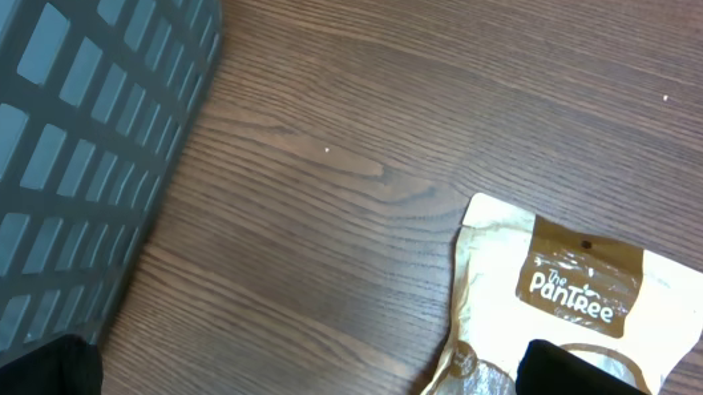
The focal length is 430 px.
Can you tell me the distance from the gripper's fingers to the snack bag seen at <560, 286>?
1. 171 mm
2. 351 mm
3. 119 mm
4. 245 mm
4.
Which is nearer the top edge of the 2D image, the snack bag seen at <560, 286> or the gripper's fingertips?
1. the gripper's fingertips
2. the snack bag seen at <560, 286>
2.
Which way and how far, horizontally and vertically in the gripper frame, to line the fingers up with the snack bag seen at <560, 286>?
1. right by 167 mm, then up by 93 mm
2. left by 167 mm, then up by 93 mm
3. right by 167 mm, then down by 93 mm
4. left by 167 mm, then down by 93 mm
3.
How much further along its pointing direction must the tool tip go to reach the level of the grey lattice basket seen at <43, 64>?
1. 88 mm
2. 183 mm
1.
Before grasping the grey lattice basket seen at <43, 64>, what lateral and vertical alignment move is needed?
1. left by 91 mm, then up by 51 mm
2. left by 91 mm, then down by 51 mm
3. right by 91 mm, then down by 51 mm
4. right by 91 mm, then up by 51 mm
1.
